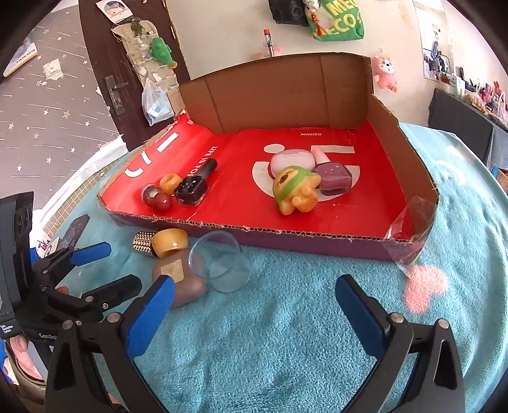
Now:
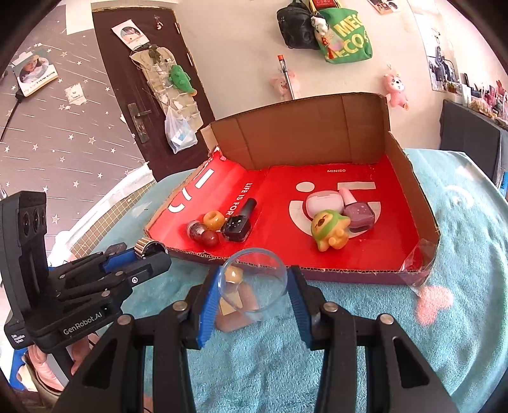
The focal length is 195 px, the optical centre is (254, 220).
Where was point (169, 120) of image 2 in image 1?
[146, 92]
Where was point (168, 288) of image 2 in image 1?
[118, 258]
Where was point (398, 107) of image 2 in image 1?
[386, 89]
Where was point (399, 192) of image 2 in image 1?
[381, 156]
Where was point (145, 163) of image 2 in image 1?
[119, 135]
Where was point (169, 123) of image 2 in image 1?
[146, 95]
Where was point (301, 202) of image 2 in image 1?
[266, 163]
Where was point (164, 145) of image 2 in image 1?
[140, 117]
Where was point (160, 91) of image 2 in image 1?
[139, 64]
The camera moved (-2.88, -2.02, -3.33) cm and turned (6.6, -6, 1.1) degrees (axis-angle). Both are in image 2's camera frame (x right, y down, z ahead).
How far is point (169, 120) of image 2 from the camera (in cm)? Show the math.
Same point in image 1: (146, 92)
Lens distortion: too large to triangulate
Depth by eye ≈ 101.7 cm
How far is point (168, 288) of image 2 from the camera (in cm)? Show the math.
Same point in image 1: (118, 258)
Lens distortion: too large to triangulate
Depth by eye ≈ 24.1 cm
